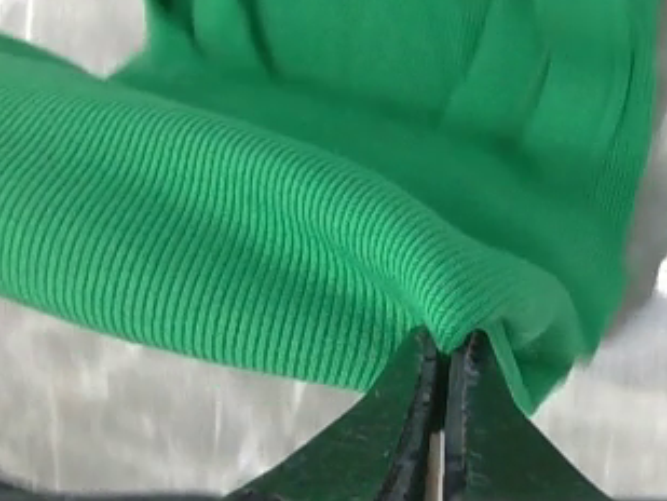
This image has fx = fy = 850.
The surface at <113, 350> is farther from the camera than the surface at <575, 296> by 17.2 cm.
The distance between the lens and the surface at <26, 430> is 44.4 cm.
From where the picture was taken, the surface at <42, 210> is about 17.1 cm away.
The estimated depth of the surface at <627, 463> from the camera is 26.4 cm.
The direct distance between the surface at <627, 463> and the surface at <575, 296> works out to 7.7 cm.
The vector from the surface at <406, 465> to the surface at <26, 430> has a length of 39.5 cm.
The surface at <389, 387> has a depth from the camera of 11.2 cm.
